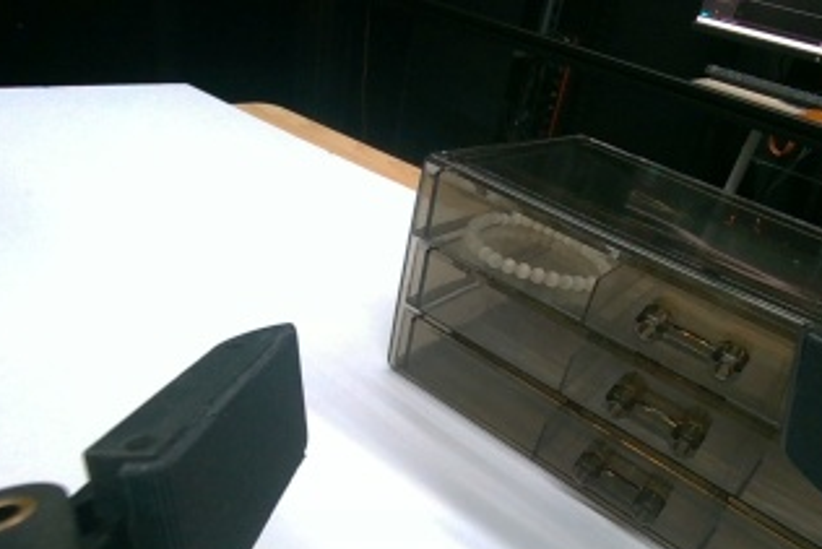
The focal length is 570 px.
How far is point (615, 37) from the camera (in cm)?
176.1
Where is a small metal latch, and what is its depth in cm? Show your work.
Position in the image: (633, 399)
Opposite edges: (613, 388), (703, 440)
Apparent span = √((703 - 613)² + (440 - 388)²) = 104 px
Actual span ≈ 3.4 cm
Distance = focal length × actual span / apparent span = 570 × 3.4 / 104 = 18.6 cm
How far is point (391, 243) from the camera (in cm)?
37.9
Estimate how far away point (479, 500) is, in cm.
21.4
